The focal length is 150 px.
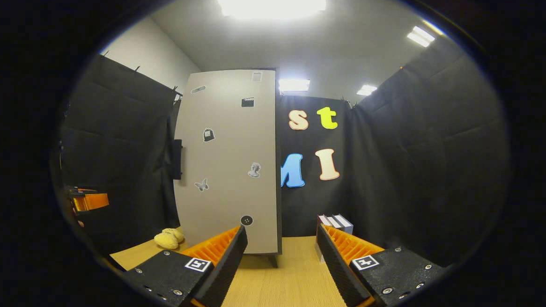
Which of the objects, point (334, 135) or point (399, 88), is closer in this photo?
point (399, 88)

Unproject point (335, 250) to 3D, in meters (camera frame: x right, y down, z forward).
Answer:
(0.045, 0.081, 0.083)

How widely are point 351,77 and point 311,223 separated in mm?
2663

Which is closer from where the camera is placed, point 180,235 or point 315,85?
point 180,235

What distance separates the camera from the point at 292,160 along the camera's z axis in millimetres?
1155

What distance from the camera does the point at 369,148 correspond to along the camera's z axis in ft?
3.27

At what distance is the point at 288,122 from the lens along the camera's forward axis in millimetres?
1246

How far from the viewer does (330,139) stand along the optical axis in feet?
3.93

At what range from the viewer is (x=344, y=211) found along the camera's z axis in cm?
100.3

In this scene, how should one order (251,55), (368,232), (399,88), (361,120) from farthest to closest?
(251,55) → (361,120) → (368,232) → (399,88)

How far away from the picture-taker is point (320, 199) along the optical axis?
1.05 m

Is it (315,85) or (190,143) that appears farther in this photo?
(315,85)

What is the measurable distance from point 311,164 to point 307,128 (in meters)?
0.35

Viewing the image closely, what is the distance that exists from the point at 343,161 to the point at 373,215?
0.55m

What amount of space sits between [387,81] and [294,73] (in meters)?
1.88

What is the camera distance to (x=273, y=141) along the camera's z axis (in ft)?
1.23

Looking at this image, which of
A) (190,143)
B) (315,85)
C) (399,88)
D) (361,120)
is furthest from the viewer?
(315,85)

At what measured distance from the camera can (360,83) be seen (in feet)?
7.33

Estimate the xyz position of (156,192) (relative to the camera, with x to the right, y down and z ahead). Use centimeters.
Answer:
(-90.0, 31.9, 87.0)

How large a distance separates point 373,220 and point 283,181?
0.76m

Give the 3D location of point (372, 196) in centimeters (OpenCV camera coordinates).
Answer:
(71.4, 34.3, 87.2)

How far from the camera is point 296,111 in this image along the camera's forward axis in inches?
50.48

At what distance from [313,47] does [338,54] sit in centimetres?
39.2
